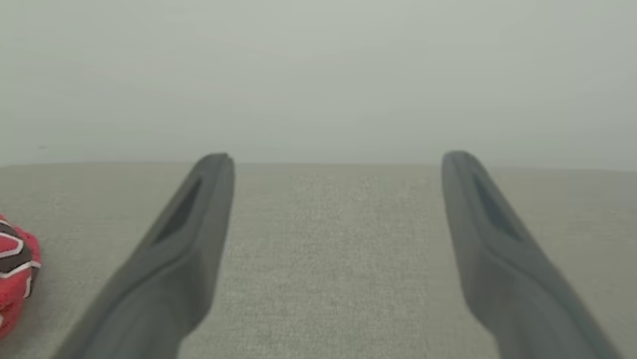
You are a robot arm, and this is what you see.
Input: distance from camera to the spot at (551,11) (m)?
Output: Roughly 0.581 metres from the viewpoint.
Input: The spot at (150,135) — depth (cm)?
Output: I'd say 66.6 centimetres.
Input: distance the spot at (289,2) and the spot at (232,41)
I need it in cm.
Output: My estimate is 8.1 centimetres.
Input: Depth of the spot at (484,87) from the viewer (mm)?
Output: I'd estimate 626 millimetres.
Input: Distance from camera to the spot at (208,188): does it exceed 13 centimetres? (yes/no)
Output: No
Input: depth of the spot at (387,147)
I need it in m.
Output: Depth: 0.668 metres.
